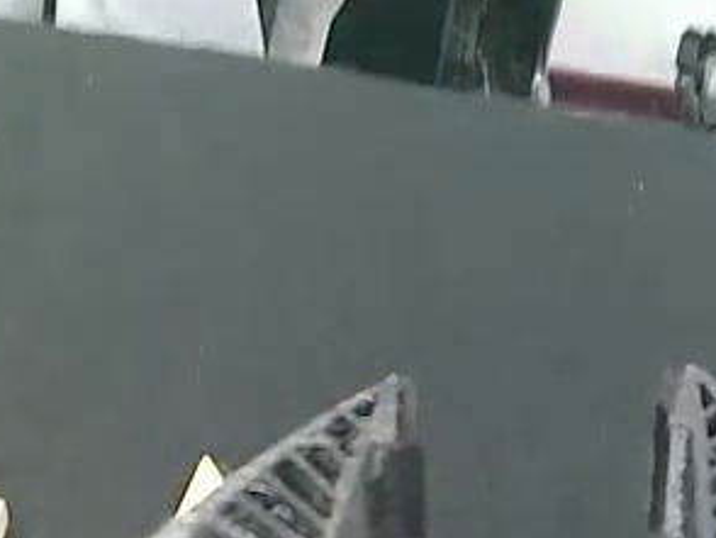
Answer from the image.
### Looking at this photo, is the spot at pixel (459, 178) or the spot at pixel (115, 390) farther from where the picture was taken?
the spot at pixel (459, 178)

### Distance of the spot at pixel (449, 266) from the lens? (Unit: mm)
393 millimetres

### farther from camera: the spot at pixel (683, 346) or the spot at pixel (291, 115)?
the spot at pixel (291, 115)

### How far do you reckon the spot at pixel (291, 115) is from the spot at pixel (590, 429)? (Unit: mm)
190 millimetres

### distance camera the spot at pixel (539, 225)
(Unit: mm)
414 millimetres

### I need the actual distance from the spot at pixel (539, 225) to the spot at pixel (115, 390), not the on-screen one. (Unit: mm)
165 millimetres

